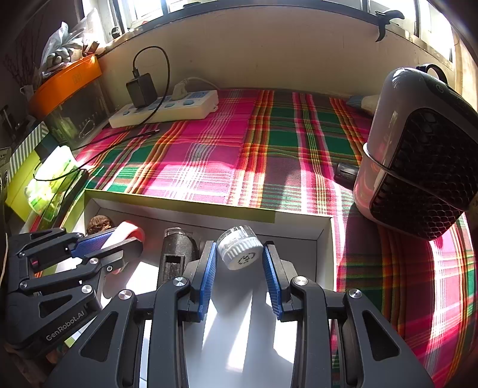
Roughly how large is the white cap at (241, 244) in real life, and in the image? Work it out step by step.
Physical size ≈ 2.6 cm
Edge pixels: (221, 258), (255, 235)
Apparent size = sqrt((255 - 221)^2 + (258 - 235)^2) = 41 px
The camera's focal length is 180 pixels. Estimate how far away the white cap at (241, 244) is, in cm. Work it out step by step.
Distance = focal length * physical size / apparent size = 180 * 2.6 / 41 = 11.4 cm
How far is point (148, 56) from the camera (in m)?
0.30
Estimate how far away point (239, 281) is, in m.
0.12
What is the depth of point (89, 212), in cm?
16.4
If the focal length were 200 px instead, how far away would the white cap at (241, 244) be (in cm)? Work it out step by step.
Distance = focal length * physical size / apparent size = 200 * 2.6 / 41 = 12.7 cm
